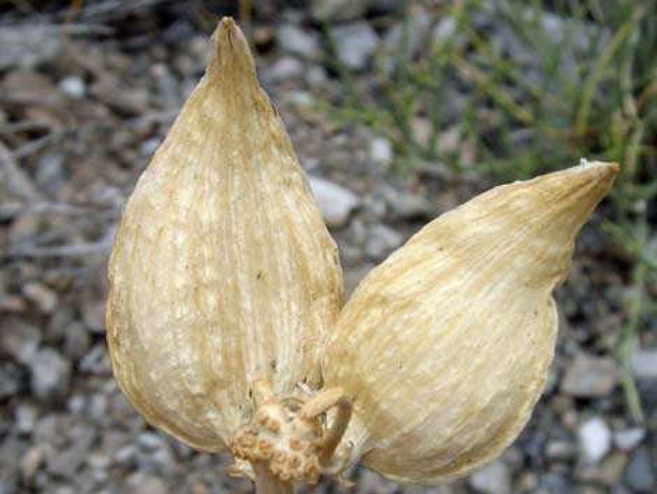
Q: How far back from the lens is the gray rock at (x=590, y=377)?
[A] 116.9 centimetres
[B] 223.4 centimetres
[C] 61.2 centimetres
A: [C] 61.2 centimetres
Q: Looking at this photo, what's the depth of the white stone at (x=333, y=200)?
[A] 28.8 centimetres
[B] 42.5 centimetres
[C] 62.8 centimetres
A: [C] 62.8 centimetres
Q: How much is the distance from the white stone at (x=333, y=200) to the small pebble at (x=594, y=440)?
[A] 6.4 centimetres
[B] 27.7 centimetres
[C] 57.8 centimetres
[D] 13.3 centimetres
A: [D] 13.3 centimetres
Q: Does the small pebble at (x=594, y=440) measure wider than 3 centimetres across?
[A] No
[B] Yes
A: [A] No
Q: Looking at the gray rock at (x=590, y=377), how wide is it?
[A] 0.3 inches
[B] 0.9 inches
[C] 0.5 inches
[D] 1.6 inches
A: [B] 0.9 inches
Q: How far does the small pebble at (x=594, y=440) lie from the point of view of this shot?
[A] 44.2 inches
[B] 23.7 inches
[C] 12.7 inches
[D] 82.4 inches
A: [B] 23.7 inches
